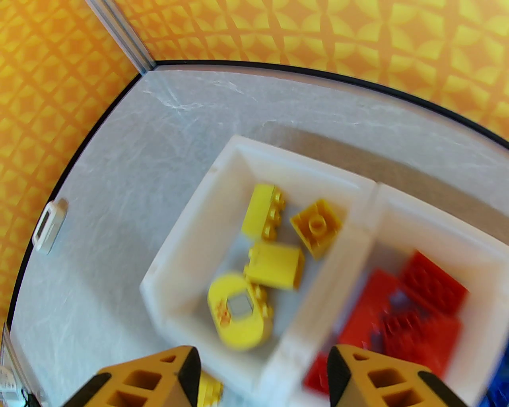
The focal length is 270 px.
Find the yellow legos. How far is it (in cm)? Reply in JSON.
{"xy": [274, 263], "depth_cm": 20.9}
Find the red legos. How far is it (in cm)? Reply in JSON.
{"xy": [412, 314], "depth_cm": 17.0}
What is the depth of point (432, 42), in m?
0.189
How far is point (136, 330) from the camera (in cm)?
25.8
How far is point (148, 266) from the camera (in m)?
0.284
